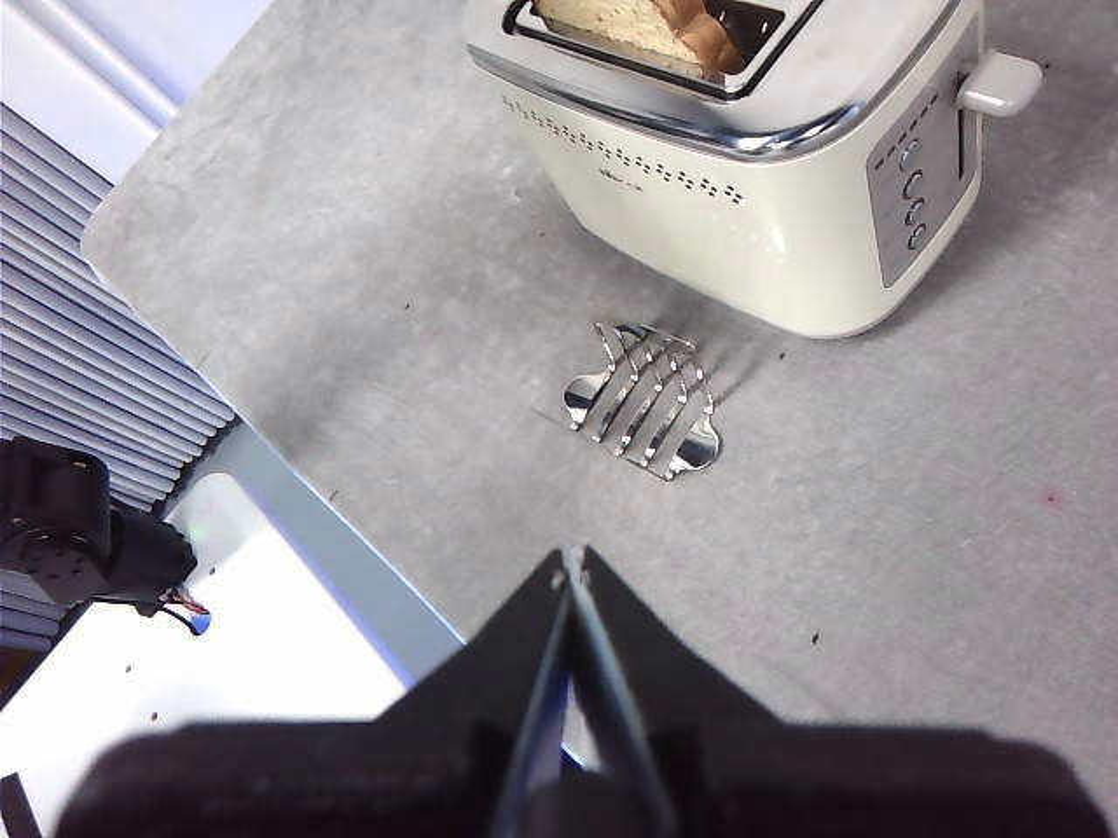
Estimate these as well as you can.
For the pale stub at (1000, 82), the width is 2.8 cm.
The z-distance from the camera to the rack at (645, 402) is 48.7 cm.
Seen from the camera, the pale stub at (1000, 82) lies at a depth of 33.0 cm.
